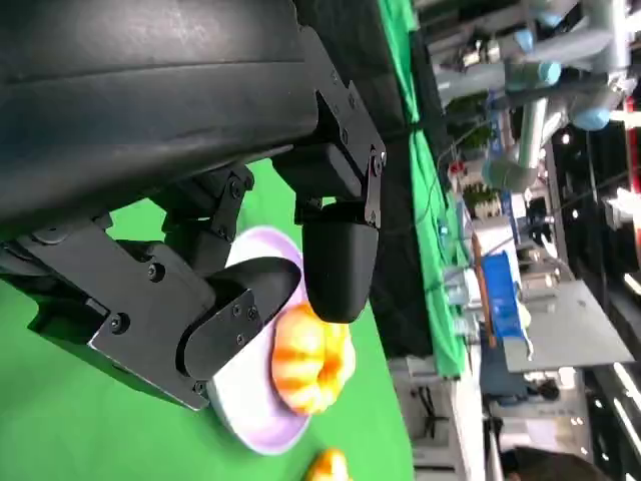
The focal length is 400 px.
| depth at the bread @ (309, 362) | 14.4 inches. |
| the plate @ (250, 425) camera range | 12.8 inches. |
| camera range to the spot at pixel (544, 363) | 48.5 inches. |
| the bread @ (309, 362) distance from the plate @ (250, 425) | 2.9 inches. |
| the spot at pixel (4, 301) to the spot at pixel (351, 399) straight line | 17.7 inches. |
